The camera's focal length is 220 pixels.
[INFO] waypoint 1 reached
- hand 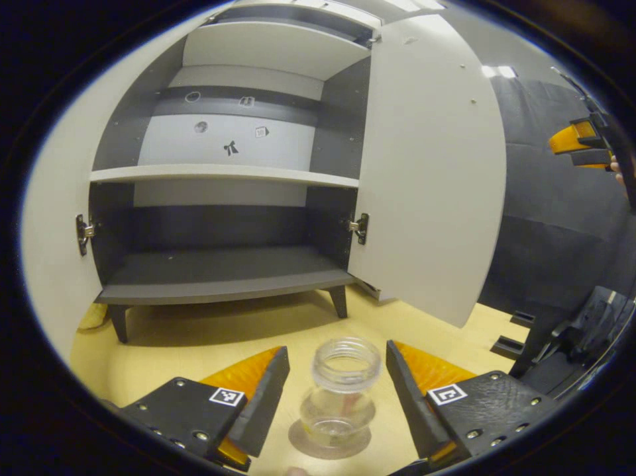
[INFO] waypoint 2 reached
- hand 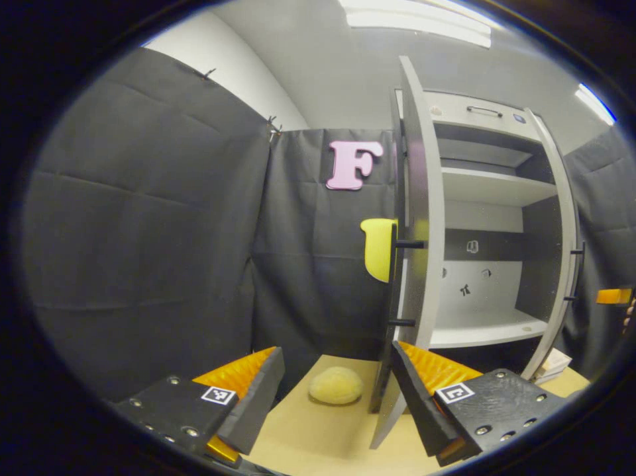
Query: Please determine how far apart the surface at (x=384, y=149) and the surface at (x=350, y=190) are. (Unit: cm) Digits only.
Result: 35.9
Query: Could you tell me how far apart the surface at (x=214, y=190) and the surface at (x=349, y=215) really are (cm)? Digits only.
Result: 64.7
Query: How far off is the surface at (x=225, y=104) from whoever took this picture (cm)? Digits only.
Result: 79.2
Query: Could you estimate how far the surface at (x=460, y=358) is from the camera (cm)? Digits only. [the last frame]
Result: 54.0
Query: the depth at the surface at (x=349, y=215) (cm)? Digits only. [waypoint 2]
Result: 102.8
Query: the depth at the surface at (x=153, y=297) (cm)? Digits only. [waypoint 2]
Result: 53.1
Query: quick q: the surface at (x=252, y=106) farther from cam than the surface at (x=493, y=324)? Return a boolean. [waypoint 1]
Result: true
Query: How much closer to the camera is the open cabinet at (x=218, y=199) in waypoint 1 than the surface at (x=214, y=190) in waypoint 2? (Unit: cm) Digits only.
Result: 30.9
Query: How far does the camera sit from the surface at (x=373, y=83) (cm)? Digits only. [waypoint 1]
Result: 33.6
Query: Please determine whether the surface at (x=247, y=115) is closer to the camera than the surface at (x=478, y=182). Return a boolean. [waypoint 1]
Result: false
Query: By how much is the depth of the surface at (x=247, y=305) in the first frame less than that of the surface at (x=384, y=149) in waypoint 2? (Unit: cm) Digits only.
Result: 62.5
